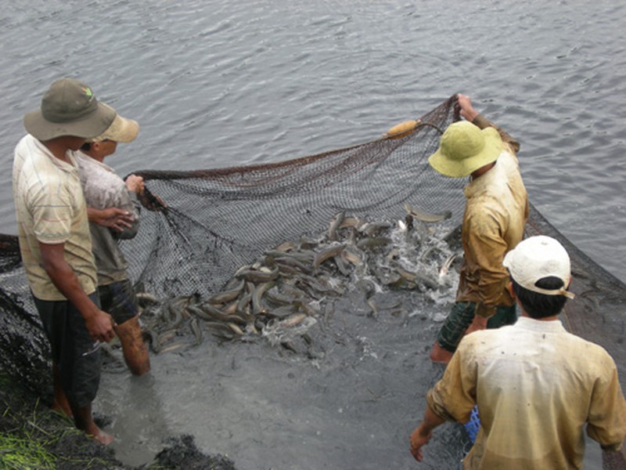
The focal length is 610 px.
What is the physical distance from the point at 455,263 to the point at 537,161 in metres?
3.31

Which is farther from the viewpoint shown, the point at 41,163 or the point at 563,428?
the point at 41,163

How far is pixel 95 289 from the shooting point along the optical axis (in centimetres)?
437

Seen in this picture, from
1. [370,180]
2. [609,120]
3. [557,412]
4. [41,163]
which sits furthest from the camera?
[609,120]

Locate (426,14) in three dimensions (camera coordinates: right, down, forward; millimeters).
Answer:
(2540, -4915, 13625)

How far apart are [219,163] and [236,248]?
3451 millimetres

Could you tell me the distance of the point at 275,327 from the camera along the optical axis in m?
6.33

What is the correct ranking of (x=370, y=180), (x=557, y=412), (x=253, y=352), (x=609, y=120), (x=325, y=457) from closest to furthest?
(x=557, y=412) < (x=325, y=457) < (x=253, y=352) < (x=370, y=180) < (x=609, y=120)

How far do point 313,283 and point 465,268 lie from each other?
2.42 m

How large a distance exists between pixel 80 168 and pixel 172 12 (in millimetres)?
11659

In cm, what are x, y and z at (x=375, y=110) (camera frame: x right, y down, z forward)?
(113, -224, 1096)

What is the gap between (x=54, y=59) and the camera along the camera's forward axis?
1309cm

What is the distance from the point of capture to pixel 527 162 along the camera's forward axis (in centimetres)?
938

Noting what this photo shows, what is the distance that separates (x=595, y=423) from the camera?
2834mm

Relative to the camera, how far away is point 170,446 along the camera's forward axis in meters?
4.92

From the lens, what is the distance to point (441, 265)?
7.06 metres

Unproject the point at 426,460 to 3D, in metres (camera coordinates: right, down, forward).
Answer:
(0.89, 1.78, 4.81)

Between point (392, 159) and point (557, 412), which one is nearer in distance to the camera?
point (557, 412)

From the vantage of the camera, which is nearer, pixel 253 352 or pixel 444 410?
pixel 444 410

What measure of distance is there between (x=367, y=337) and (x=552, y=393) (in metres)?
3.51

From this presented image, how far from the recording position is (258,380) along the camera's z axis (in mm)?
5734

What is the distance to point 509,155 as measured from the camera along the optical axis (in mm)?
4727

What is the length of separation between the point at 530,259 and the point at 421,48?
10534mm
